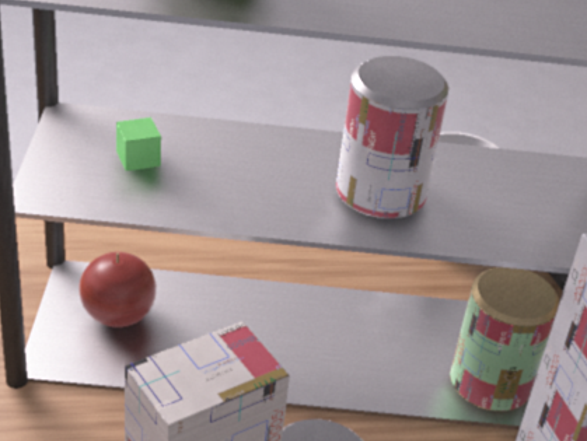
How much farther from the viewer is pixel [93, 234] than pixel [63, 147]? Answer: 20.5 cm.
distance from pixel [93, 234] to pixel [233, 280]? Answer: 15.6 cm.
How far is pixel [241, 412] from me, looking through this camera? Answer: 77.3 cm.
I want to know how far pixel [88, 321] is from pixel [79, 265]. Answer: 8.0 cm.
